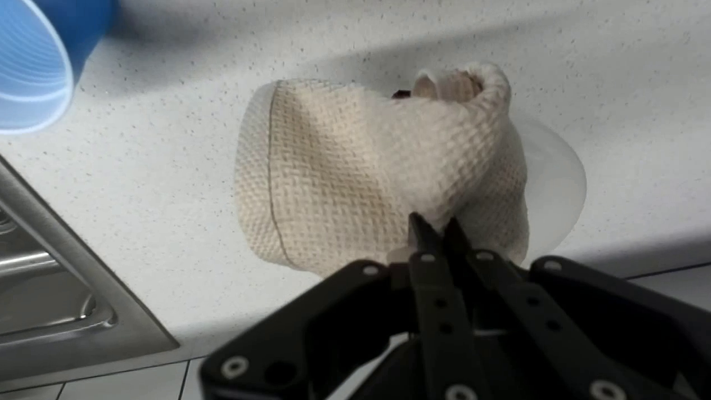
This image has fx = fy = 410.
Which is the more distant of point (488, 237) and point (212, 387)? point (488, 237)
I'd like the distance from the camera to point (314, 41). about 32.4 cm
How do point (699, 166) and point (301, 351) compare, which is closer to the camera? point (301, 351)
Of point (630, 82) and point (284, 315), is the latter farther from the camera? True or false? false
What is the direct line distance between point (301, 351) and point (699, 166)? about 49.9 cm
